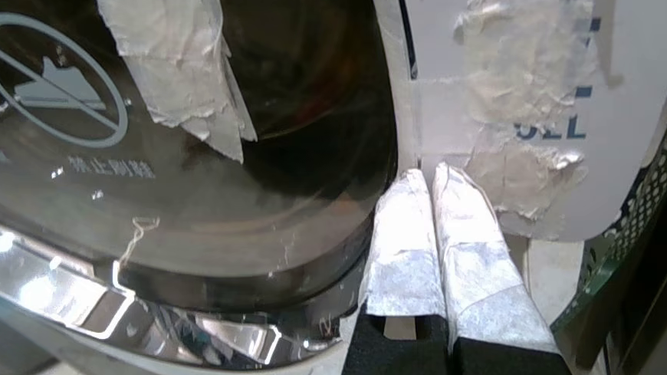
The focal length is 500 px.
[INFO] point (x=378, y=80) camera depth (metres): 0.23
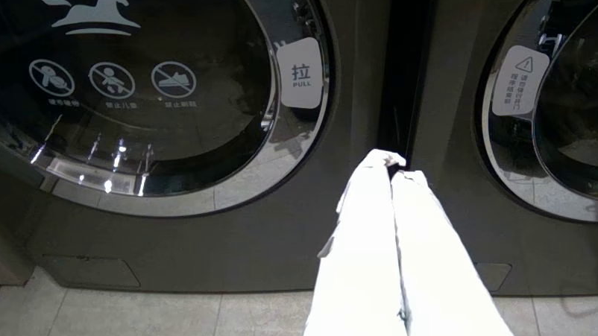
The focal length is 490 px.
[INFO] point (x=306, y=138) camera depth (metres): 0.69
